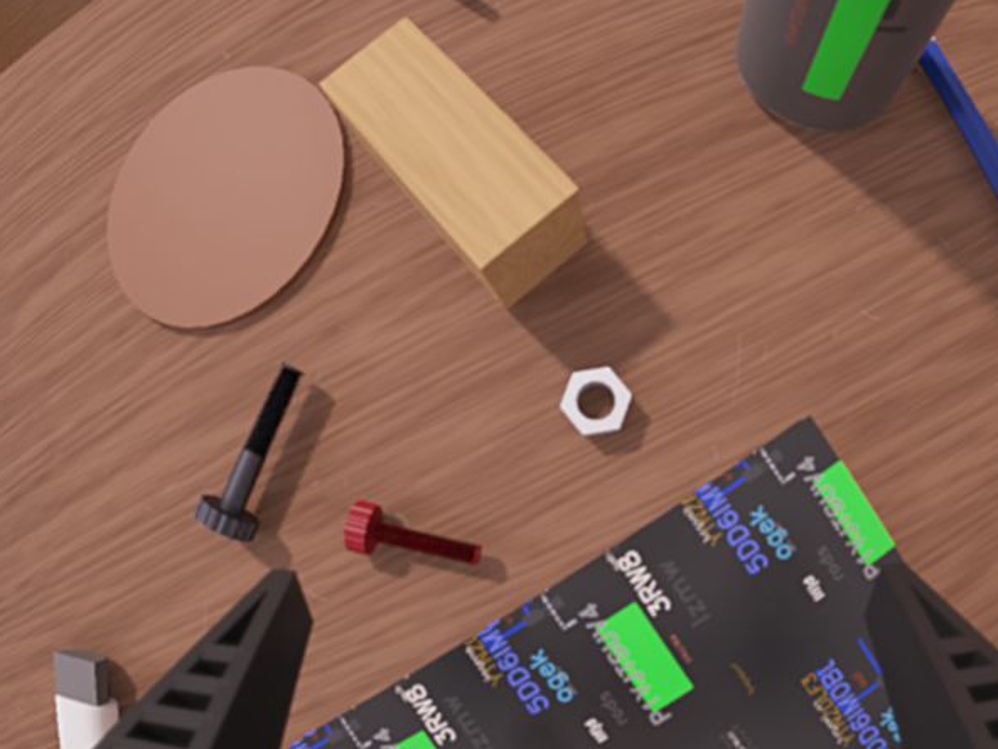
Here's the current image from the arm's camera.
With respect to the TCP, which is closer, the bolt at (248, 466) or the coaster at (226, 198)?
Answer:
The bolt
how far r the fingers from the pencil
Answer:
18.1 centimeters
Is the nut within a radius of 3.1 centimeters around the gripper fingertips?
Answer:
No
